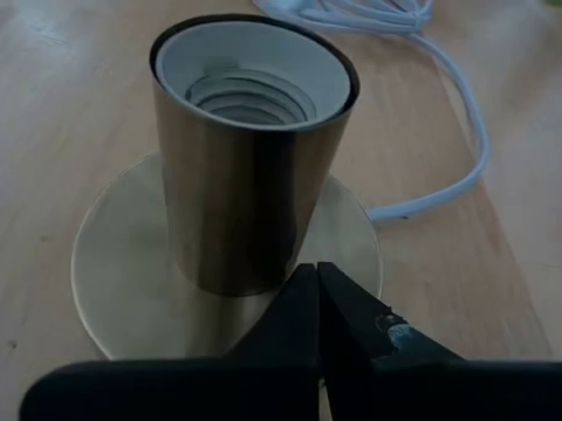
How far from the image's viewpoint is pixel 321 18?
0.801 ft

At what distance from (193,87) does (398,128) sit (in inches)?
5.88

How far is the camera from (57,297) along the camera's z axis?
118mm

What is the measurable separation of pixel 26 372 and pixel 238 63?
3.95 inches

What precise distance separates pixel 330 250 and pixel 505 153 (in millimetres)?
132

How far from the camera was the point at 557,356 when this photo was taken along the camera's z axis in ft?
0.43

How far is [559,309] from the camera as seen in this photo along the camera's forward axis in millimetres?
144

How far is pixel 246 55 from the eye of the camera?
0.08 metres

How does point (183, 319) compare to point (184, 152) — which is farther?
point (183, 319)

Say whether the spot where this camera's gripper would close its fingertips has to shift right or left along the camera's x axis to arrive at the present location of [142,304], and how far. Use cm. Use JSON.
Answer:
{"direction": "left", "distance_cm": 5.1}

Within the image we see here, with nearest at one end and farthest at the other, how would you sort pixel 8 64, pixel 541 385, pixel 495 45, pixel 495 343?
pixel 541 385 → pixel 495 343 → pixel 8 64 → pixel 495 45

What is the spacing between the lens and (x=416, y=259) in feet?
0.49

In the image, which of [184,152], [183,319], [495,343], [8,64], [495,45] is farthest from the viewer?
[495,45]

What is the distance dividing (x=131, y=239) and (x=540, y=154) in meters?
0.21

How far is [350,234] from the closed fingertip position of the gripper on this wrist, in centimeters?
3.9

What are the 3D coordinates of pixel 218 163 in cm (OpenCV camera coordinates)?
(-1.2, -0.9, 7.3)

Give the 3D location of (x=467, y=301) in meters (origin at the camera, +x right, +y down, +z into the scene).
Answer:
(0.070, 0.034, 0.141)

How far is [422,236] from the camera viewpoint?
15.7 cm

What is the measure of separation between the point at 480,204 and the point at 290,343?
149 millimetres

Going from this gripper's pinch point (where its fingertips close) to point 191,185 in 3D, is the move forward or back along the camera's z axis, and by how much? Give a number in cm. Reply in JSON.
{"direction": "back", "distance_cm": 2.8}

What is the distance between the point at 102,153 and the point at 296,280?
0.368ft

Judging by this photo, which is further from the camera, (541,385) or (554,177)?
(554,177)

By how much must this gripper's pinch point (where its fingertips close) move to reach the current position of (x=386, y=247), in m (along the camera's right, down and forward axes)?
(0.032, -0.005, 0.042)

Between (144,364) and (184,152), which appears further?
(184,152)

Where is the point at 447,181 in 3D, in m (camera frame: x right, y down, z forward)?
(0.081, -0.014, 0.183)

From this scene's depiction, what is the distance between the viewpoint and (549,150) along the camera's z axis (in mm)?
214

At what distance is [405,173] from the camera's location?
181mm
